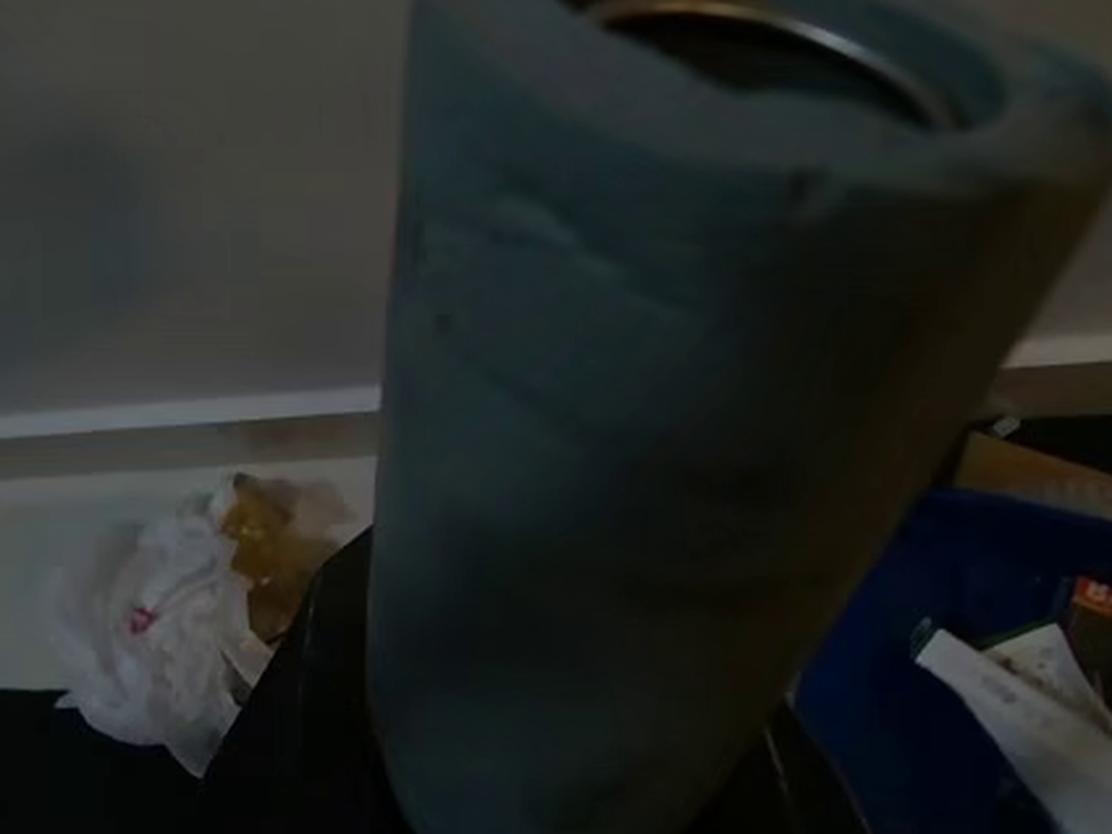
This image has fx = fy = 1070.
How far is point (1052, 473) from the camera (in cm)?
55.5
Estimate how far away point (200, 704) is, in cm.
58.7
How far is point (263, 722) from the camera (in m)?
0.071
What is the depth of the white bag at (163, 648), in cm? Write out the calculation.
True size ≈ 10.6 cm
Edge pixels: (69, 677), (248, 623)
Apparent size = sqrt((248 - 69)^2 + (677 - 623)^2) = 187 px
Depth = focal length * true size / apparent size = 1070 * 10.6 / 187 = 60.7 cm
